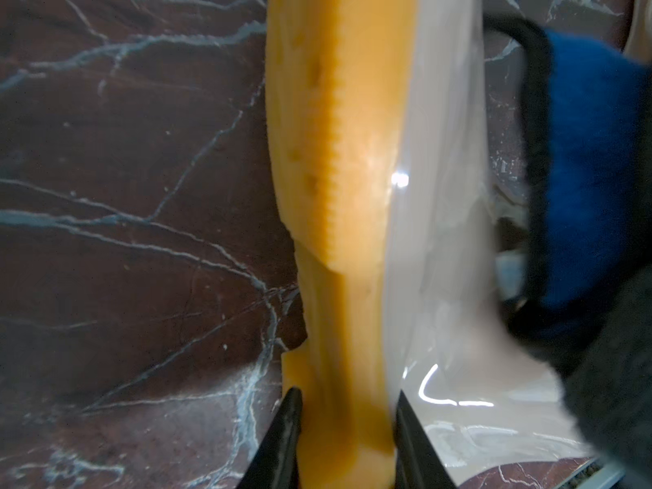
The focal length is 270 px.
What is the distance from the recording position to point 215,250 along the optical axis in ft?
0.371

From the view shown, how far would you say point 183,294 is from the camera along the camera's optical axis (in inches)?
4.35

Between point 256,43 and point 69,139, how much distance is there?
72mm

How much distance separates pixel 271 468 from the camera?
6.4 centimetres

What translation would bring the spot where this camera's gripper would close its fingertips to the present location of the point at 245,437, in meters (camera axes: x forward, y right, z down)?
(0.031, -0.042, 0.031)

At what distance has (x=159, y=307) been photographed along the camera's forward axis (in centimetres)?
10.8

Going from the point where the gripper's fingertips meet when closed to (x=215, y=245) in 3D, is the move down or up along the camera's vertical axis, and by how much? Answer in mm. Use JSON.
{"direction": "up", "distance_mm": 50}

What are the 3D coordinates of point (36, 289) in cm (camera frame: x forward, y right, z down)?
(9.6, -9.4, 1.4)

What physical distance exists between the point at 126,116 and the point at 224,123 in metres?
0.031

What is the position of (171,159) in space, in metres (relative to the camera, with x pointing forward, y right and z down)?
(0.104, -0.056, -0.029)

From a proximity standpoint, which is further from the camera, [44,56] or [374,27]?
[44,56]

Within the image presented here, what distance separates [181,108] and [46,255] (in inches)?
2.50

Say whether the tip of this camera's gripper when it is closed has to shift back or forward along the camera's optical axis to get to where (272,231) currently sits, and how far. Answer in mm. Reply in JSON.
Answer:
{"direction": "forward", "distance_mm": 25}

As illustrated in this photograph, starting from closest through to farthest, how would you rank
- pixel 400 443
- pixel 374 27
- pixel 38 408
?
pixel 374 27 → pixel 400 443 → pixel 38 408

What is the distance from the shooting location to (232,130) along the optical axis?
0.110 m

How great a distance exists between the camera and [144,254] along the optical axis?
10.5cm

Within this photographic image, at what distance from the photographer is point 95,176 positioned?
0.098 metres

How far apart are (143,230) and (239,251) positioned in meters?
0.034

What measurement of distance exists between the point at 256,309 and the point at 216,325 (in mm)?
17

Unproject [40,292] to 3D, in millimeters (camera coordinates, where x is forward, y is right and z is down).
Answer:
(96, -93, 15)

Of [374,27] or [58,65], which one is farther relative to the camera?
[58,65]

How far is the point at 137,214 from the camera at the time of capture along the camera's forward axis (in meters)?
0.103

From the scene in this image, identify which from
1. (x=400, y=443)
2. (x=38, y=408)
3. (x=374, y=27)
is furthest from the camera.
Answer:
(x=38, y=408)

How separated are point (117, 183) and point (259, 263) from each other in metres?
0.055

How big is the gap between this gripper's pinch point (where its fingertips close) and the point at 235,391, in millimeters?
54

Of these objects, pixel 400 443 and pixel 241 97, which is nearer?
pixel 400 443

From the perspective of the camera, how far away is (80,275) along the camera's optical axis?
0.325ft
